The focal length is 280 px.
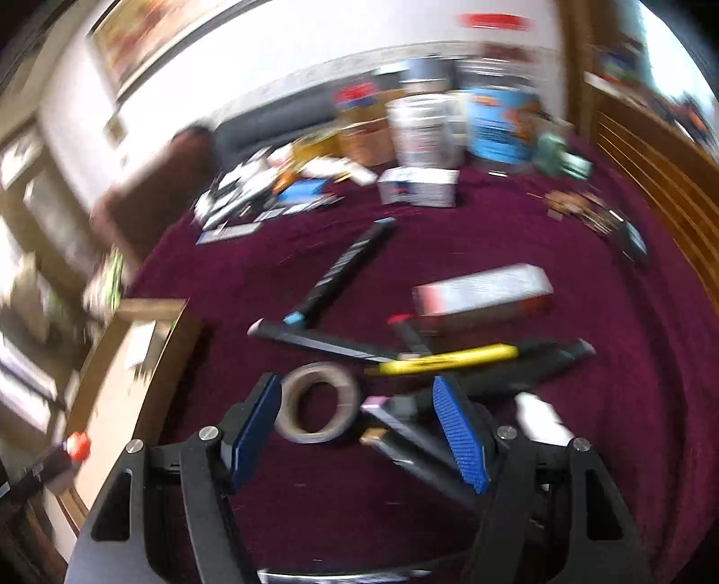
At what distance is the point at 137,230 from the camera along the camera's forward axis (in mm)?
1043

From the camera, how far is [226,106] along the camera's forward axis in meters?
1.319

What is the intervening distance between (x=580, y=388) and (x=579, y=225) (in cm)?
19.3

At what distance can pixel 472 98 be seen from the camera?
0.263 m

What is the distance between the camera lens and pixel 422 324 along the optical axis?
0.206m

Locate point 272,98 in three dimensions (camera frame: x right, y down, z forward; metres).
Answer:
(-0.526, -1.260, 1.299)

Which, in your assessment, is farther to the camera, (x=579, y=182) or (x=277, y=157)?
(x=277, y=157)

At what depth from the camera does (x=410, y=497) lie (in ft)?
0.430

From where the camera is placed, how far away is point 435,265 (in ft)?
0.791

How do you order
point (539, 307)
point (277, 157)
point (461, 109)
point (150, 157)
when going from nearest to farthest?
point (539, 307)
point (461, 109)
point (277, 157)
point (150, 157)

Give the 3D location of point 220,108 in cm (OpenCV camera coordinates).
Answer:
(-91.2, -129.5, 133.0)

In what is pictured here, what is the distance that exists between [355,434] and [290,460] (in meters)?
0.049

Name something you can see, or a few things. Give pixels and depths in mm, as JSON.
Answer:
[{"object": "small red-and-white carton", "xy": [483, 292], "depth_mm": 176}]

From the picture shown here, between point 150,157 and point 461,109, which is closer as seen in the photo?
point 461,109

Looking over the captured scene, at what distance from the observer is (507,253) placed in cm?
22.8

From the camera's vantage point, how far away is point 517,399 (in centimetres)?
14.6

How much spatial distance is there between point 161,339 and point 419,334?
0.286 meters

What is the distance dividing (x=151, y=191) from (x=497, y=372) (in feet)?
5.372
